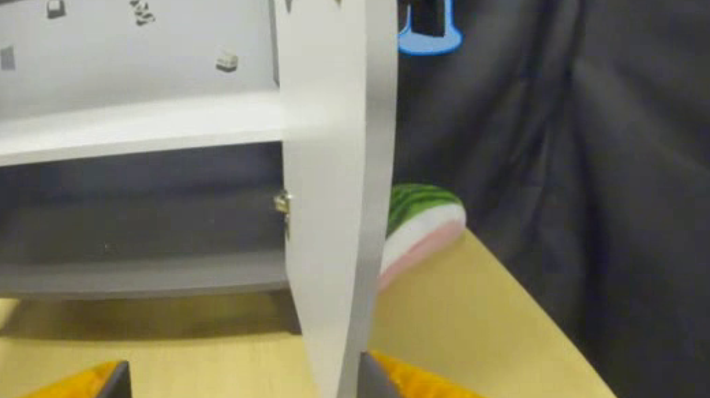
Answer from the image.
Prompt: How much further from the lens than point (277, 383) is point (239, 205) (centimeters)?
Response: Around 18.3 cm.

Prompt: Please report the distance between the lens and point (311, 386). I need it in centimeters.
Response: Around 50.1 cm.

Prompt: In the actual world, point (197, 340) is how far from point (311, 386) (centimeters)?
Response: Around 18.4 cm.

Prompt: Distance of point (160, 341) from the lens (centimeters)?
Response: Around 54.5 cm.

Prompt: Say the depth of point (496, 202). I need it in centimeters.
Response: Around 101.4 cm.

Prompt: So how far away from us is point (197, 340) in this picture (centimeters)?
Response: Around 55.7 cm.

Prompt: Would you say point (576, 305) lies more than 200 cm from where the camera is? Return a boolean.
Response: False

